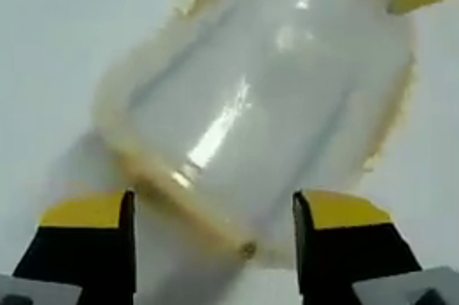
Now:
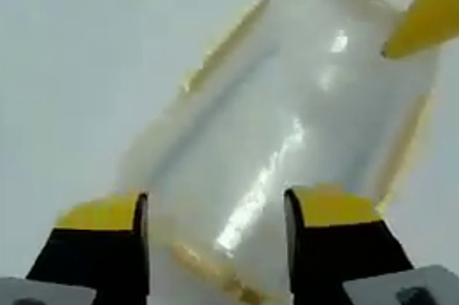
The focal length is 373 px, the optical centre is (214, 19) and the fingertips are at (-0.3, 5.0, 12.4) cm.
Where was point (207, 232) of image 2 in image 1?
[183, 172]
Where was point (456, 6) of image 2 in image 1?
out of view
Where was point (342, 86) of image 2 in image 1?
[325, 49]
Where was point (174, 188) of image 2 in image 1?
[150, 121]
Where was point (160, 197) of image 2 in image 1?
[135, 131]
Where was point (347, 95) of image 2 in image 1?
[332, 54]
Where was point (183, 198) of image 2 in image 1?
[159, 134]
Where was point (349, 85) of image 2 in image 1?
[332, 49]
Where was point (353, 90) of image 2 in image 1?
[337, 49]
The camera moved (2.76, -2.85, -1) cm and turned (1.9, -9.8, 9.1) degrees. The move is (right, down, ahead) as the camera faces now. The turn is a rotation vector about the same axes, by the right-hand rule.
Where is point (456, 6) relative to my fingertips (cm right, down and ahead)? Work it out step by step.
Match in image 1: out of view, so can't triangulate
Estimated depth ≈ 13.7 cm
Right of the camera ≈ 10.5 cm
Down from the camera ≈ -0.6 cm
Offset = (right, down, depth) − fingertips = (10.5, -0.6, 13.7) − (-0.3, 5.0, 12.4) = (10.8, -5.6, 1.3) cm
If I closed now, would that point be between the fingertips? no
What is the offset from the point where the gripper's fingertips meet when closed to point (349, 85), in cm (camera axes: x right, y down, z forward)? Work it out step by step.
Match in image 1: (332, 49)
Lens distortion: too large to triangulate
Estimated depth ≈ 25.2 cm
Right of the camera ≈ 9.7 cm
Down from the camera ≈ 4.7 cm
Offset = (right, down, depth) − fingertips = (9.7, 4.7, 25.2) − (-0.3, 5.0, 12.4) = (10.0, -0.3, 12.8) cm
If I closed now, would that point be between the fingertips? no
